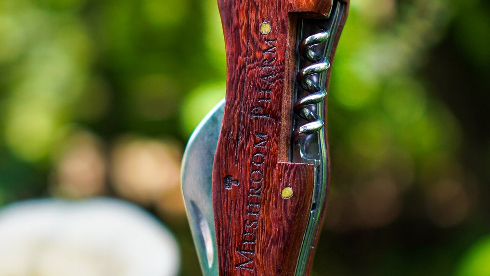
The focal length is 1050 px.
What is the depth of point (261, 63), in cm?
25.3
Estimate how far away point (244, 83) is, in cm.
25.6
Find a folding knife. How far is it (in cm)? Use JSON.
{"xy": [264, 196], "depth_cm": 25.5}
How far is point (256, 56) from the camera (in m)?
0.253
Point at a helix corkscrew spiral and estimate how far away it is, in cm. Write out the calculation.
Pixel: (310, 84)
Opposite edges: (305, 136), (316, 32)
Size in the image = sqrt((316 - 305)^2 + (136 - 32)^2) = 105 px
True size ≈ 2.5 cm
Depth = focal length * true size / size in the image = 1050 * 2.5 / 105 = 25.0 cm
